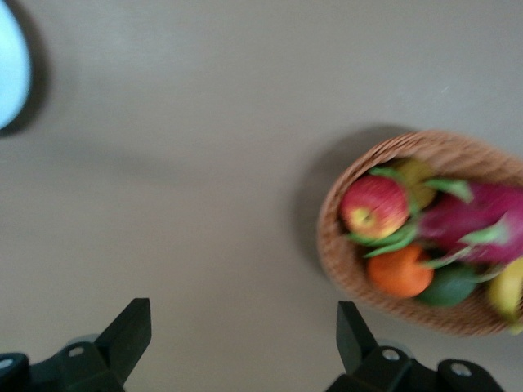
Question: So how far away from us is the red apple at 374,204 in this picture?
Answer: 13.6 in

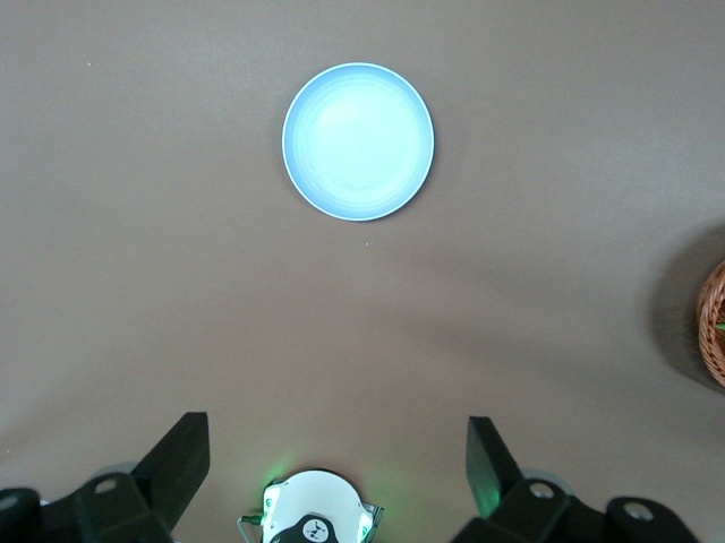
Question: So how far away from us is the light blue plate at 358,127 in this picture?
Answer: 22.9 in

